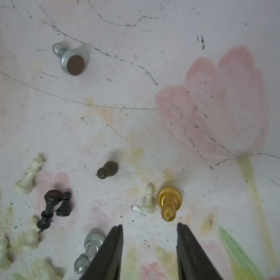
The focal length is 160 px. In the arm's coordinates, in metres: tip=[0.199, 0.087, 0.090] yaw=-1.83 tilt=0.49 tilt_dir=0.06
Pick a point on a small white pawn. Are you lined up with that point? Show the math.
Small white pawn: at (149, 199)
Going straight down, the gripper lands at: (159, 194)
Error right in the picture ≈ -0.011 m
Error up in the picture ≈ -0.007 m
Picture right, in the arm's axes = (cos(yaw), sin(yaw)) = (cos(-1.83), sin(-1.83)) = (-0.256, -0.967)
Picture up, in the arm's axes = (-sin(yaw), cos(yaw)) = (0.967, -0.256)
Move = error right × picture right + error up × picture up = -0.011 × (-0.256, -0.967) + (-0.007) × (0.967, -0.256) = (-0.004, 0.012) m
Goal = tip + move = (0.199, 0.087) + (-0.004, 0.012) = (0.195, 0.099) m
Distance to move = √((-0.004)² + 0.012²) = 0.013 m
Lined up (within 0.02 m)? 0.013 < 0.02, so yes
